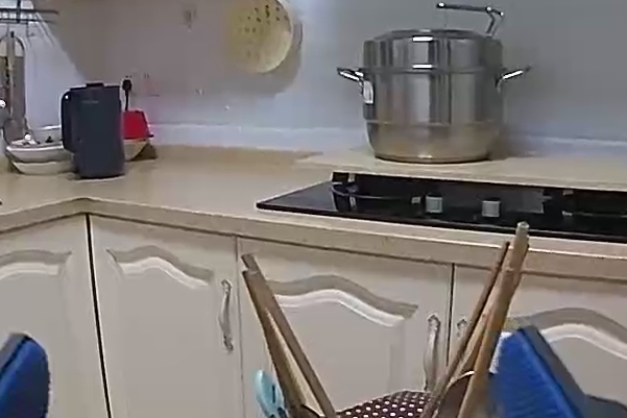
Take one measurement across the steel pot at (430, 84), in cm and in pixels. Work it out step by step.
Actual span ≈ 28.5 cm
Opposite edges: (366, 125), (502, 62)
Span in pixels = √((502 − 366)² + (125 − 62)²) = 150 px
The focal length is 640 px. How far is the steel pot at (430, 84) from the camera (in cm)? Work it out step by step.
Depth = focal length × actual span / span in pixels = 640 × 28.5 / 150 = 121.6 cm
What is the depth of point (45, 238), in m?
1.261
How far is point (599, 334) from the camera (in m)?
0.810
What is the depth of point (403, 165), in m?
1.155
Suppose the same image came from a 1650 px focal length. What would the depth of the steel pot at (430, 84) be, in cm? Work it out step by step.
Depth = focal length × actual span / span in pixels = 1650 × 28.5 / 150 = 313.5 cm
